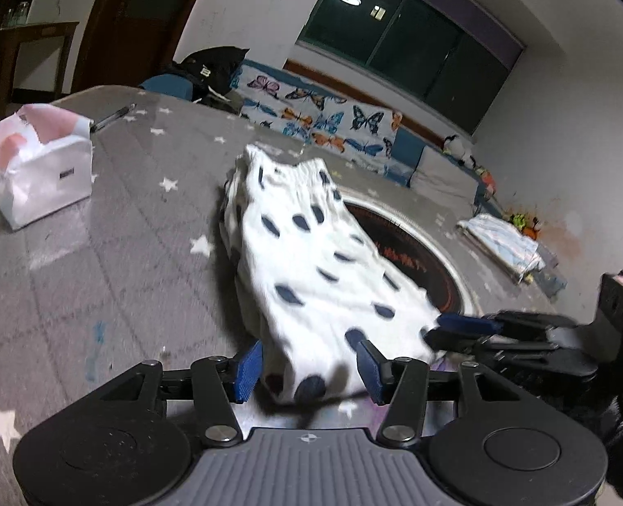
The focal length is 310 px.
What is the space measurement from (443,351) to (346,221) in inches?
6.71

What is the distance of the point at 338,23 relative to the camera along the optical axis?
2.183 meters

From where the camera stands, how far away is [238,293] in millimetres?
208

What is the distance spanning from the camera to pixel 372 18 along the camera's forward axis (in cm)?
215.0

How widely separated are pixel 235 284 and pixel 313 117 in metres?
1.835

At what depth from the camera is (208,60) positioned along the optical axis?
155.3 cm

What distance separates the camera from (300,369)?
0.152 meters

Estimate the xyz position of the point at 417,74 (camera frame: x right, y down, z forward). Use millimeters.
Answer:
(1035, -1771, 2514)

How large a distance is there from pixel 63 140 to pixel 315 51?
262.2 cm

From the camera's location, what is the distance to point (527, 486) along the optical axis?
3.2 centimetres

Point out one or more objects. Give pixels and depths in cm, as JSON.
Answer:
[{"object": "butterfly-print sofa", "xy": [319, 115], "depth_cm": 182.8}, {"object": "grey star-patterned table", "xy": [103, 250], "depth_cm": 18.9}, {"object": "pen", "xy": [111, 118], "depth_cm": 35.1}]

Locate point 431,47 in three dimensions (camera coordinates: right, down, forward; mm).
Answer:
(1163, -2031, 2328)

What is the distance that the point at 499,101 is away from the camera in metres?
2.518

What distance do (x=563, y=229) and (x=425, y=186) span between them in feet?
3.708

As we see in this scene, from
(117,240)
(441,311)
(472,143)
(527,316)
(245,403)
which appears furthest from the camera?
(472,143)

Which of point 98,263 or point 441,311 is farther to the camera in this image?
point 441,311

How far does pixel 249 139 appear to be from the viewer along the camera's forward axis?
19.75 inches
